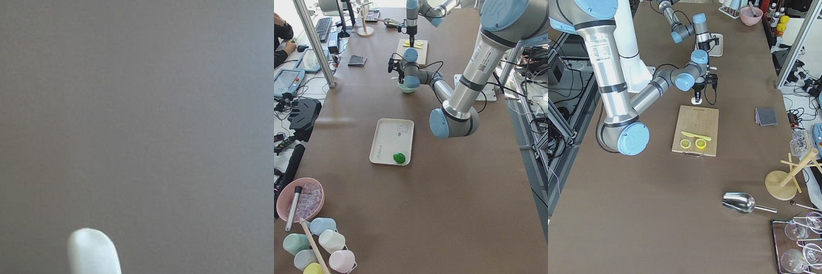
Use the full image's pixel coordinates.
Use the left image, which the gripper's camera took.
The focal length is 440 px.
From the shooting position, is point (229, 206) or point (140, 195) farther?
point (229, 206)

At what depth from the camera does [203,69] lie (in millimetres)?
358

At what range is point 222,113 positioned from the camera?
0.35 metres

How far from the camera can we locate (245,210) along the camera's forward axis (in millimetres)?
337

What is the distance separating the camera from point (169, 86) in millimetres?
334

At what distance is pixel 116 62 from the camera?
0.31 meters

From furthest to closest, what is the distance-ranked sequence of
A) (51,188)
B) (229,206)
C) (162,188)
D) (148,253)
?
(229,206), (162,188), (148,253), (51,188)

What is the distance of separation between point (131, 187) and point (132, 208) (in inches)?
0.57

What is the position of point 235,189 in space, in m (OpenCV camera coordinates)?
(0.072, 0.040, 0.338)

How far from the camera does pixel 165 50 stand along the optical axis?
34.3 cm

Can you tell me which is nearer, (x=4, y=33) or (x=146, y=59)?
(x=4, y=33)

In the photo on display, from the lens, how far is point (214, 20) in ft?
1.26

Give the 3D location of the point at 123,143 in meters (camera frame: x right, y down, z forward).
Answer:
(-0.009, 0.004, 0.297)

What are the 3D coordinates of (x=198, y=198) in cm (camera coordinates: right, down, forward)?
(4.3, 4.4, 31.7)

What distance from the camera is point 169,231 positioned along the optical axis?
295 millimetres

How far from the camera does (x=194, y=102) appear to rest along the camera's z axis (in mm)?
343

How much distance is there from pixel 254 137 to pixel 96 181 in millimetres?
151

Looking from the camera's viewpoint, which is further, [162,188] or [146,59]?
[146,59]

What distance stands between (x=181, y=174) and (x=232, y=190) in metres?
0.05

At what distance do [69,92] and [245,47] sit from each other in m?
0.18

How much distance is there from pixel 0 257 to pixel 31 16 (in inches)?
6.22

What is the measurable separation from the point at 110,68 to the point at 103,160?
2.69 inches

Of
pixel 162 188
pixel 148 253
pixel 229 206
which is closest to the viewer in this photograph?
pixel 148 253
